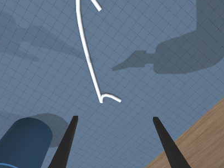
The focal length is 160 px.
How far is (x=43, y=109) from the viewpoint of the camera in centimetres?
27.0

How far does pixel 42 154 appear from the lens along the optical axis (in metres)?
0.25

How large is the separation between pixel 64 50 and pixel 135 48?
10.5 centimetres

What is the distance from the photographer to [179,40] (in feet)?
0.76

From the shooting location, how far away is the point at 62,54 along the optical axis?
232 millimetres

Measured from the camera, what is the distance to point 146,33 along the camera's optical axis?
0.23 metres

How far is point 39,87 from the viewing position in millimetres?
253

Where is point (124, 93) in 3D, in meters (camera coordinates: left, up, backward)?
(-0.021, -0.015, -0.265)

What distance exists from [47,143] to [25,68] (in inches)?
5.08

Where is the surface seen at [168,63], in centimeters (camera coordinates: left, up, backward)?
(-8.9, 3.2, -24.7)

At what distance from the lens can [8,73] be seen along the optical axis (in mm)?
240

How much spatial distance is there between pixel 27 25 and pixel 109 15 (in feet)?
0.38

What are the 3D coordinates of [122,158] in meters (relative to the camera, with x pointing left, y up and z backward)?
(-0.022, -0.151, -0.328)

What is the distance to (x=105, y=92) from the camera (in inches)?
10.33

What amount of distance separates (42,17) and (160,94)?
0.711ft

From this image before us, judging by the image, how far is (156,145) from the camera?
31.8 centimetres

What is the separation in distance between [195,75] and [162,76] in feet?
0.17
